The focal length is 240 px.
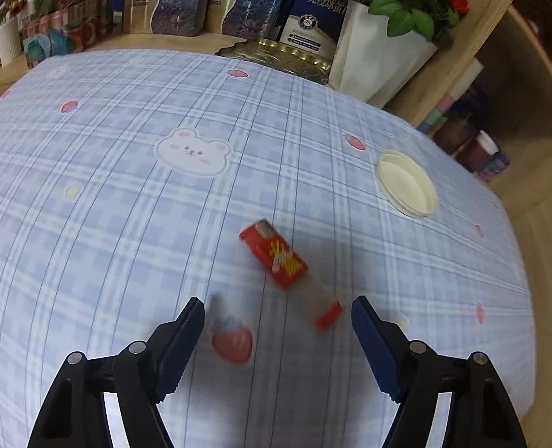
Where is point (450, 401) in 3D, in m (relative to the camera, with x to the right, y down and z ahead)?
(0.170, 0.169, 0.135)

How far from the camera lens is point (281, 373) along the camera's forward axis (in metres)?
0.123

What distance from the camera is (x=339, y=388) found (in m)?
0.126

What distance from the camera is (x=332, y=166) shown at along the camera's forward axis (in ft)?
0.752

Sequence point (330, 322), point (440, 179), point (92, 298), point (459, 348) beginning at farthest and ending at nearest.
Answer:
point (440, 179) → point (459, 348) → point (330, 322) → point (92, 298)

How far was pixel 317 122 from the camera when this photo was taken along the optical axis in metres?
0.264

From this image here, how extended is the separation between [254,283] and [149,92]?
0.785 feet

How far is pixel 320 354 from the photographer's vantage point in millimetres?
136

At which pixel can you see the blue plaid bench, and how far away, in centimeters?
(122, 218), 14.1 centimeters

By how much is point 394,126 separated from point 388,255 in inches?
10.02

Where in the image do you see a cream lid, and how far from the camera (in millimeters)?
(406,187), 253 millimeters

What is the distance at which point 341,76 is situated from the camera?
1.185ft

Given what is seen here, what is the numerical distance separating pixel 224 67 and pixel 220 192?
0.745 ft

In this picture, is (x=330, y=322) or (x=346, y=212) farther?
(x=346, y=212)

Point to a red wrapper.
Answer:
(286,267)

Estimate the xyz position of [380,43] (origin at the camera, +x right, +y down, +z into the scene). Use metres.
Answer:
(0.159, -0.282, 0.266)

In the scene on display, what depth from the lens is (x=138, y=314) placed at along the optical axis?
116 mm

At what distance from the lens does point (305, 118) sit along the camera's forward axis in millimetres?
262

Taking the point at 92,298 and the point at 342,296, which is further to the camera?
the point at 342,296

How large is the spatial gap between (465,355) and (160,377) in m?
0.278
